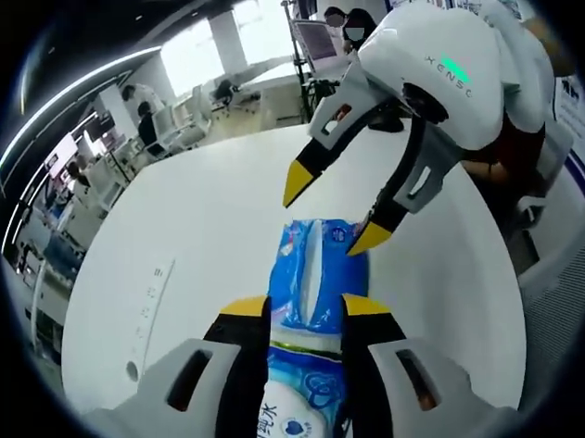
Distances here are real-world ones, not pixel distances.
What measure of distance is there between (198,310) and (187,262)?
0.10 metres

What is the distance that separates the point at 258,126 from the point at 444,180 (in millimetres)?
2796

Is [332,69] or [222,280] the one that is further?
[332,69]

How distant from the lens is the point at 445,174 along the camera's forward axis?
9.6 centimetres

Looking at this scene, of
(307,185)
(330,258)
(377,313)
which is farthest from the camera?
(330,258)

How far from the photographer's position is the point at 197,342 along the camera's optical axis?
58mm

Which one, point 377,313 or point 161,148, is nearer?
point 377,313

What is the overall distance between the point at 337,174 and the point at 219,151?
0.39 metres

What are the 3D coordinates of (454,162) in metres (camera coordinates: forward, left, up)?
(0.088, -0.101, 0.034)

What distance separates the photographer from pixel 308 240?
204 mm

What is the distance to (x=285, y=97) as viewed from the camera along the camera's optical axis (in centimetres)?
194.0

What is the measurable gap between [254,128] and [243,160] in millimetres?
2469

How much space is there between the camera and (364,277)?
0.19 metres

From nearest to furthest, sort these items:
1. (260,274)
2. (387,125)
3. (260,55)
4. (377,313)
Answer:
(377,313), (260,274), (387,125), (260,55)

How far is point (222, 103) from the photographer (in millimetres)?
3465

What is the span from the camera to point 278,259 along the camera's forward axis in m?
0.21

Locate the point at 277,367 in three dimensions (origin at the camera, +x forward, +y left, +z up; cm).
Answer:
(13.1, 1.4, -12.6)

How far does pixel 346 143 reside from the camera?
0.13 m

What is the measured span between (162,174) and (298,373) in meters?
0.72

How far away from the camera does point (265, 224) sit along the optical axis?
1.027 ft

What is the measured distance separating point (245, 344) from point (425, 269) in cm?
23.0

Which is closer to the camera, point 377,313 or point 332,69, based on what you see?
point 377,313

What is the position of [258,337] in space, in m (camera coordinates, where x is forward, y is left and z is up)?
(0.070, 0.015, -0.049)
